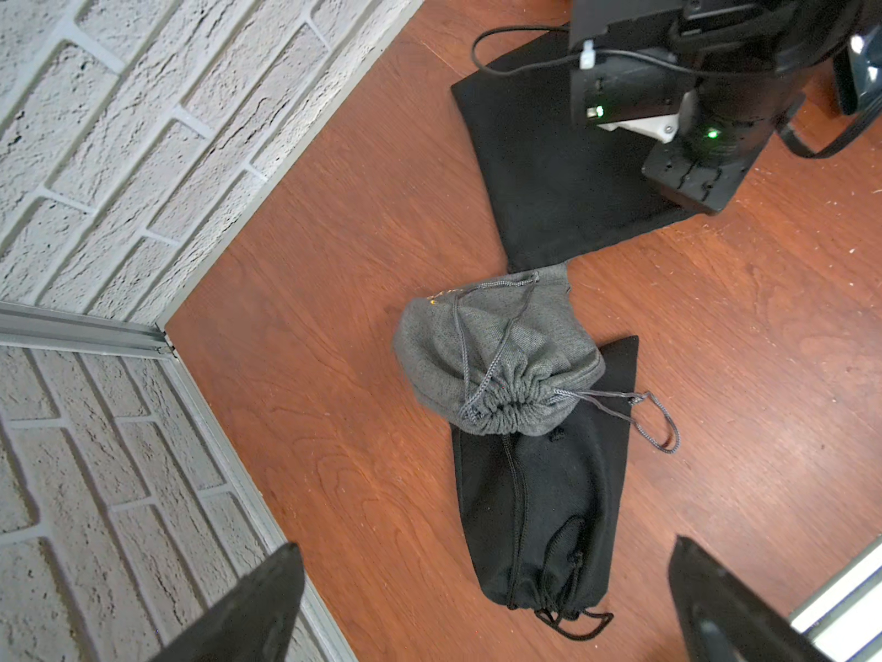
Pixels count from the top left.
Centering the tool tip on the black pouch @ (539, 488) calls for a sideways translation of 0.04 m right.
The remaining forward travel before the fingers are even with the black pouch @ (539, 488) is 0.16 m.
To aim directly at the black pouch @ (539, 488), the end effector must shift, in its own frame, down.
